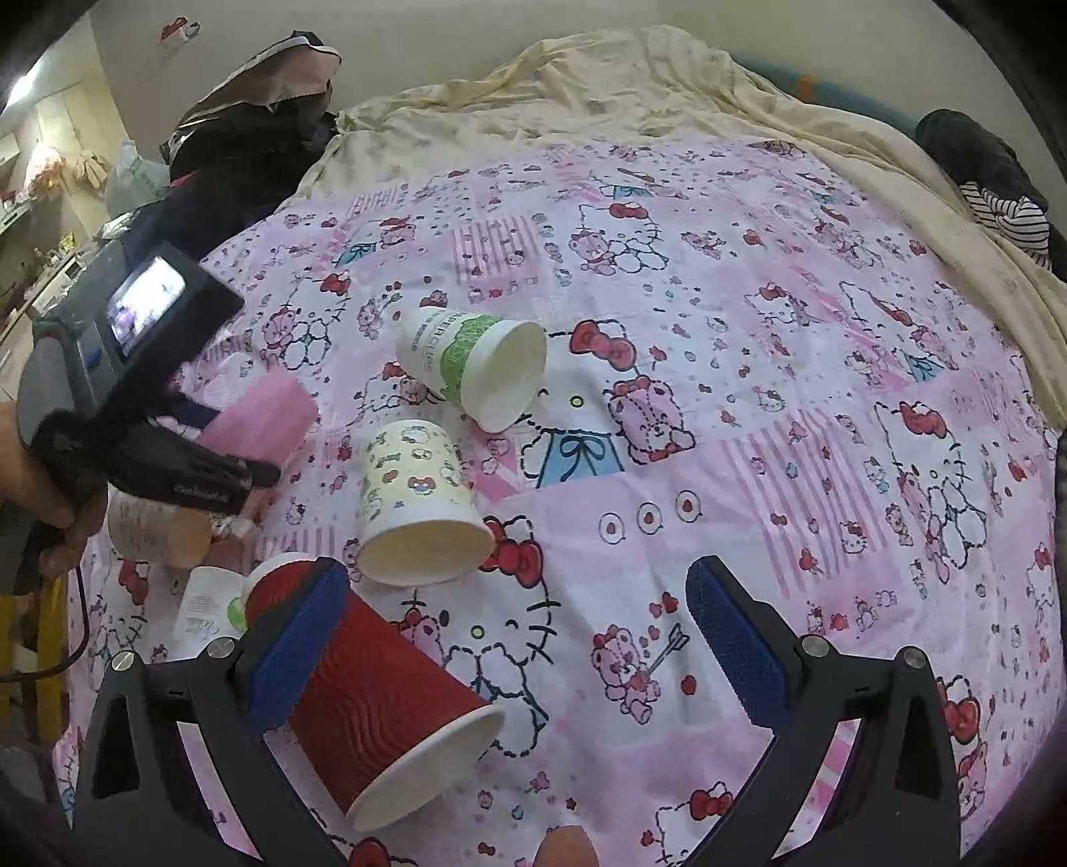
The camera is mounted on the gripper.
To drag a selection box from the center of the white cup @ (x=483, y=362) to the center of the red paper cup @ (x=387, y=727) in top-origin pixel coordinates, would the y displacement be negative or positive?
Positive.

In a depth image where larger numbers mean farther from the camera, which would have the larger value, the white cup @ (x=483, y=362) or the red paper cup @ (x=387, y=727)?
The white cup.

